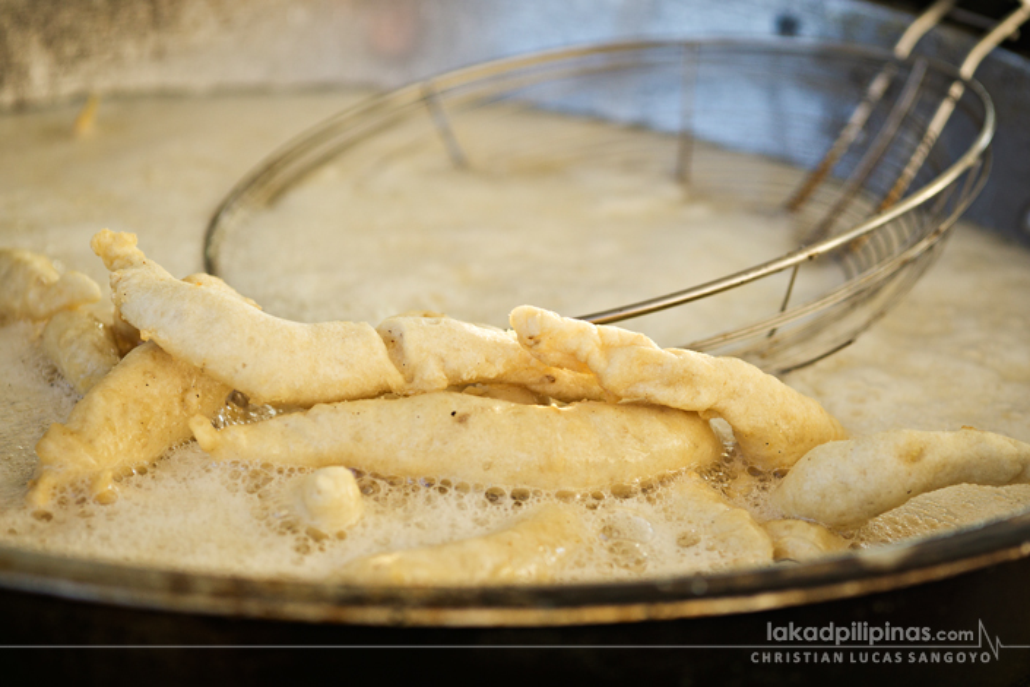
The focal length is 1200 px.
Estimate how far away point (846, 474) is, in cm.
29.3
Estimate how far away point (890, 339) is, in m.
0.416
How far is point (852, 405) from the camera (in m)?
0.373
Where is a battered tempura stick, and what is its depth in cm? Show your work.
Pixel: (475, 440)
Edges: (195, 431), (721, 449)
Size in pixels = sqrt((721 - 195)**2 + (449 - 431)**2) = 526 px
Physical size ~ 13.0 cm
Depth = focal length * physical size / size in pixels = 1200 * 13.0 / 526 = 29.7 cm
